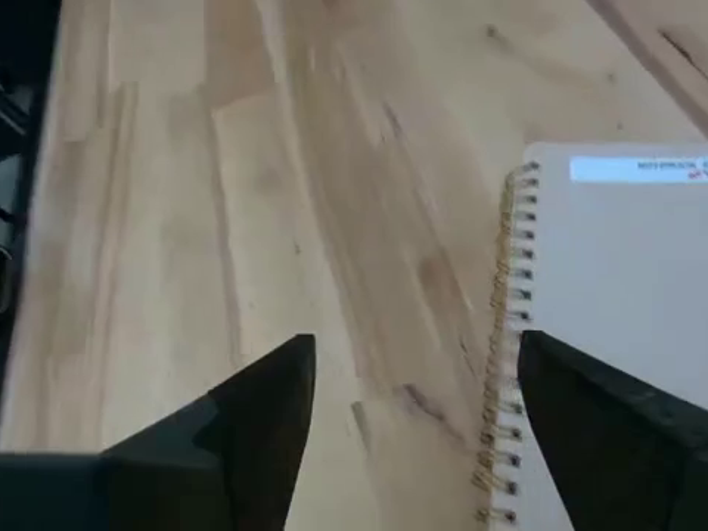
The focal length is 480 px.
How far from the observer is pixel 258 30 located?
1.101 ft

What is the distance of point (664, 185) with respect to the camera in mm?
192

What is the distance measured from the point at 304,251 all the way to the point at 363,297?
0.137 ft

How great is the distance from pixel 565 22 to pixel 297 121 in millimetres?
155

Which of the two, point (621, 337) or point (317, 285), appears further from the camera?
point (317, 285)

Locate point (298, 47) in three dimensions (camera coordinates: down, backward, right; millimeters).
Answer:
(-141, -312, -36)

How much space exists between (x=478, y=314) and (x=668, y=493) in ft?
0.443

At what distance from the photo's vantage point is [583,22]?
0.801 ft

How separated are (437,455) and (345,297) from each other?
0.256 feet

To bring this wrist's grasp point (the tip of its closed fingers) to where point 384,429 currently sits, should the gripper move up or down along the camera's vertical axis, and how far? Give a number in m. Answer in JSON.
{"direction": "down", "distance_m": 0.045}

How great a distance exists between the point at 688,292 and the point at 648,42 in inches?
5.21

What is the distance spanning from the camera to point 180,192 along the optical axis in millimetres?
286

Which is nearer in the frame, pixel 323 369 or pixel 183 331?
pixel 323 369

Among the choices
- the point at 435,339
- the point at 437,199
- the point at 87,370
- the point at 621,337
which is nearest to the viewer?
the point at 621,337

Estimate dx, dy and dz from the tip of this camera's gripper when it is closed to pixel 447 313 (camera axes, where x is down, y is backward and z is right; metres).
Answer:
(0.001, -0.089, 0.024)

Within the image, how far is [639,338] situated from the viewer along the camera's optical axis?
169mm

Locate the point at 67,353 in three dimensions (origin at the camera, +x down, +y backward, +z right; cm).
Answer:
(4.6, -25.7, -15.2)

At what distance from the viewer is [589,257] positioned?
189 millimetres

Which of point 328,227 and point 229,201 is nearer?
point 328,227

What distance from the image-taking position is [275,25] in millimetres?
331

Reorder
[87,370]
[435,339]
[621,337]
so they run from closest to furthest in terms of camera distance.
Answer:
1. [621,337]
2. [435,339]
3. [87,370]

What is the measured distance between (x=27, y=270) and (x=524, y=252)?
0.947 ft

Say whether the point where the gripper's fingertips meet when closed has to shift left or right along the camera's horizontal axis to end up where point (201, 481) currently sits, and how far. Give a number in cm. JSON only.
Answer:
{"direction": "left", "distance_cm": 3.1}

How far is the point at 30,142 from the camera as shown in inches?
14.42

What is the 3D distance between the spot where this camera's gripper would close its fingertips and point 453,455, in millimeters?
85

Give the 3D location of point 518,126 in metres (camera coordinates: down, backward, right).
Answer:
(-0.067, -0.229, 0.080)

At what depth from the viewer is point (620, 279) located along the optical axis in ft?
0.593
